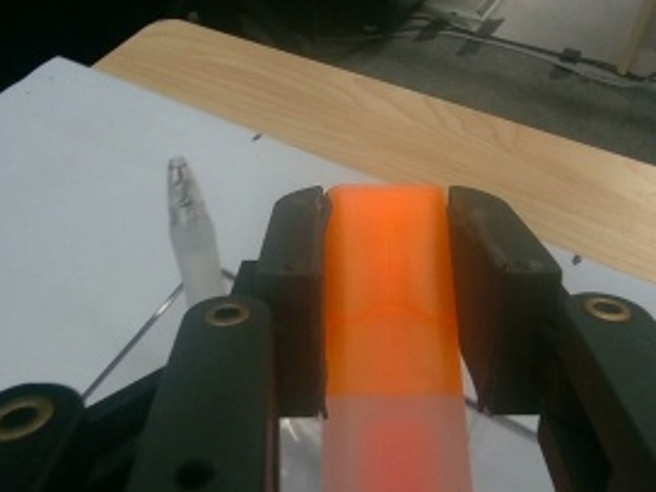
The distance between the camera and the point at <259, 401> comes out to 5.8cm.
With the point at <75, 121> set to zero depth, the point at <548, 114> sits at 91.0cm.
From the viewpoint of this photo, the translucent pen at <194, 237> is 13.6cm away.
Measured from the camera, the closer of the point at <428, 143> and the point at <370, 71> is the point at <428, 143>.
The point at <469, 283> sits 8.6cm from the camera.
The estimated depth of the point at <577, 18> from the camera is 150.1cm.
The translucent pen at <194, 237> and the point at <577, 18> are 170.7cm apart.
